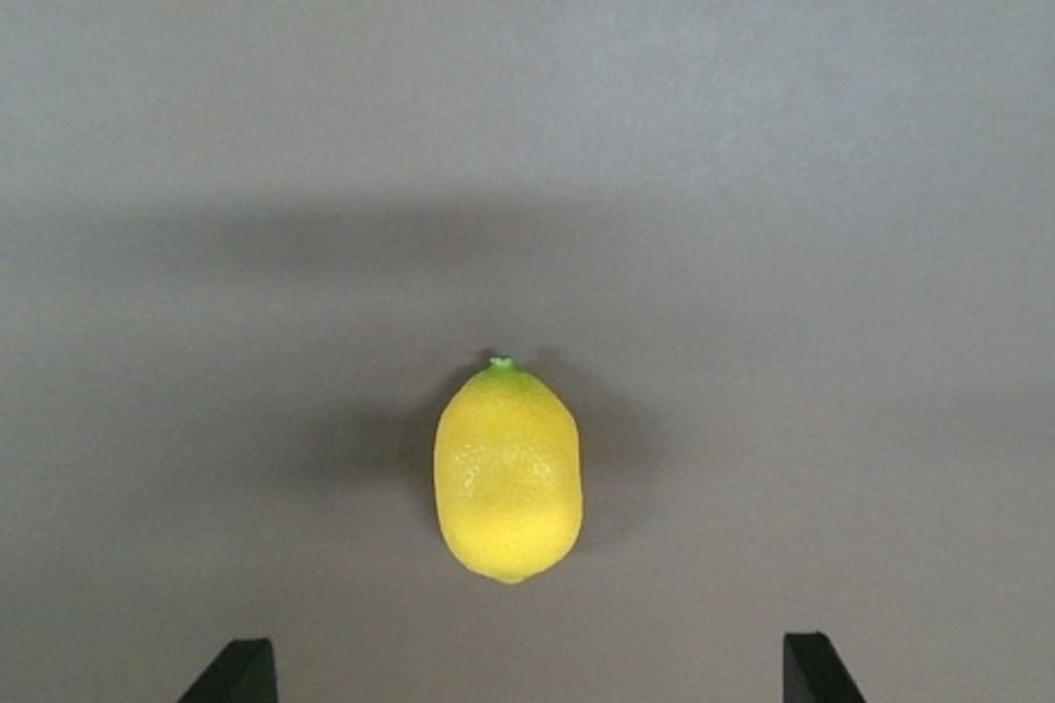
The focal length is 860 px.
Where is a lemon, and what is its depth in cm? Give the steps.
Position in the image: (506, 439)
Opposite edges: (500, 357), (514, 583)
Size in pixels = √((514 - 500)² + (583 - 357)²) = 226 px
Actual size ≈ 9.1 cm
Distance = focal length × actual size / size in pixels = 860 × 9.1 / 226 = 34.6 cm
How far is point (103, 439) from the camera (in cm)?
37.7
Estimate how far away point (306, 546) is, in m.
0.389
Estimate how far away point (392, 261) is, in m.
0.361
